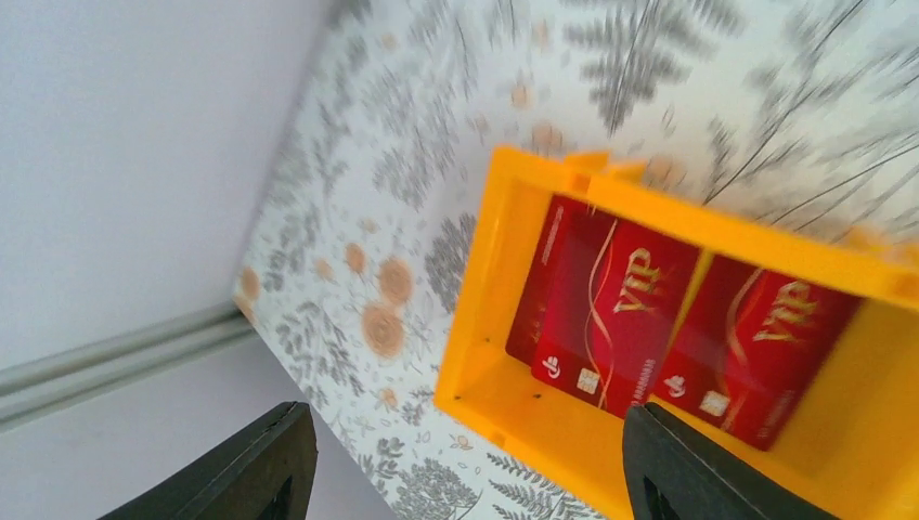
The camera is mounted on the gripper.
How far does the TCP still need to travel forward to reach the level of the orange plastic tray at pixel (843, 454)?
1) 6.8 cm 2) 4.6 cm
Answer: 1
how far sideways is the orange plastic tray at pixel (843, 454) from the tool tip
1) 15.2 cm left 2) 15.2 cm right
Answer: 2
